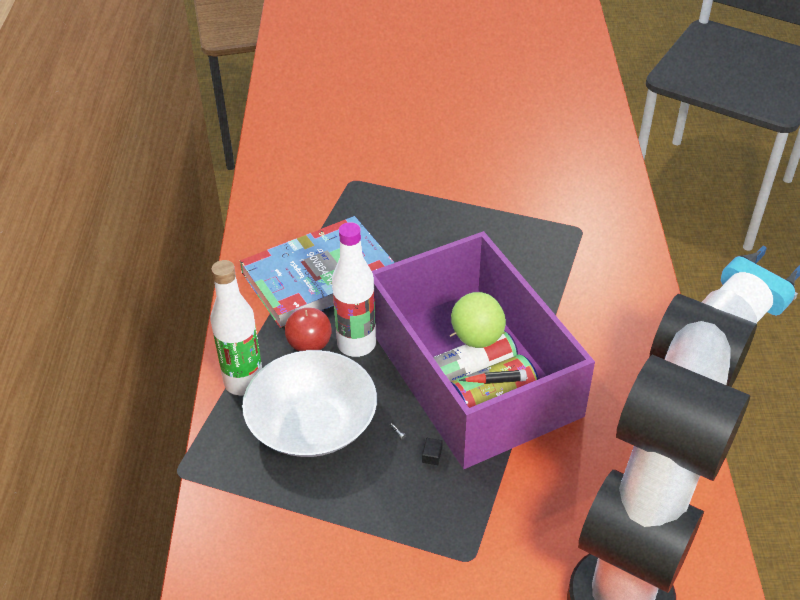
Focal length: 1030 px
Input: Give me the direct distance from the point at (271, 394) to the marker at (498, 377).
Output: around 0.33 m
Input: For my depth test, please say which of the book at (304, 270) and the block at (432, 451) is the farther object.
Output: the book
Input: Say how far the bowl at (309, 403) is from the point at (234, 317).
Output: around 0.18 m
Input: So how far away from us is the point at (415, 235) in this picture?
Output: around 1.76 m
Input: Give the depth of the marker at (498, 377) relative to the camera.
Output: around 1.43 m
